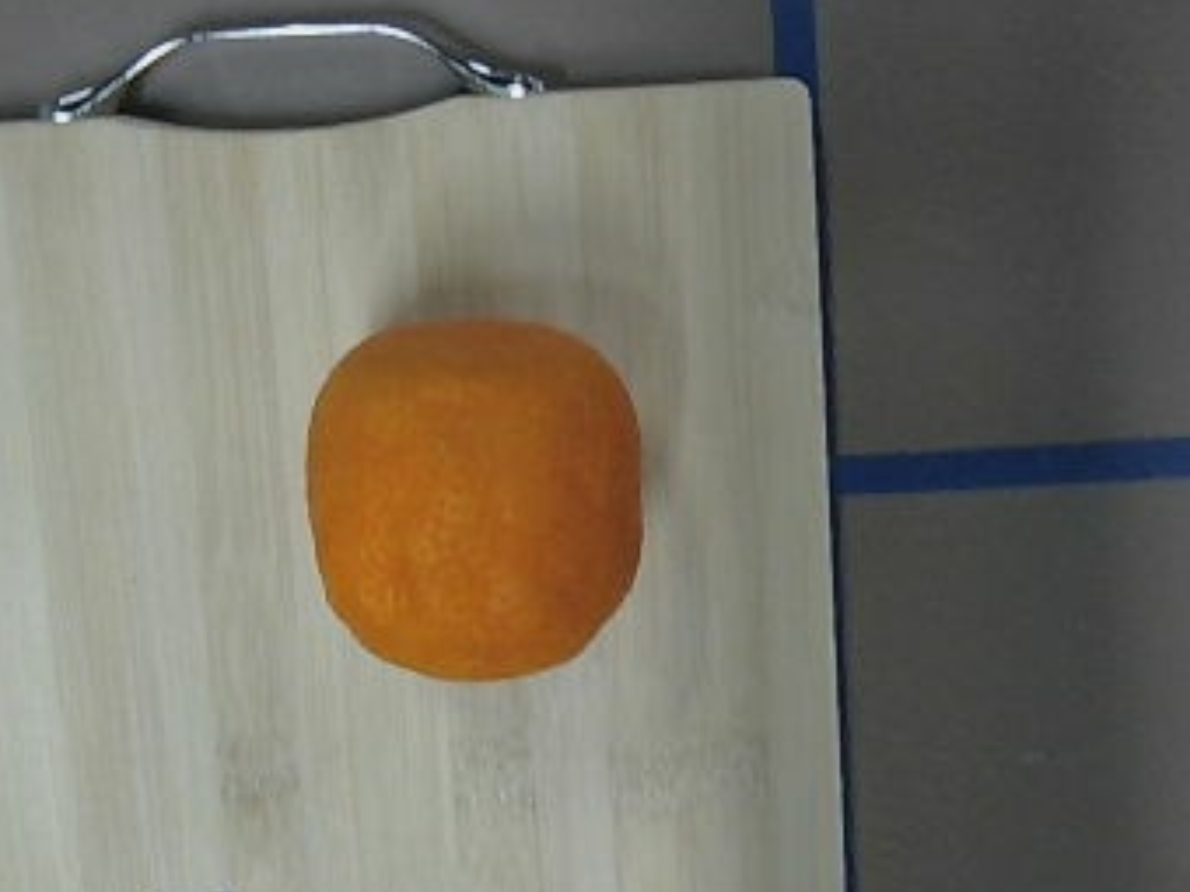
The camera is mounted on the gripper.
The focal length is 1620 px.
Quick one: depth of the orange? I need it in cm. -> 31.2
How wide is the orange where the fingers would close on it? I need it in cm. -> 6.6
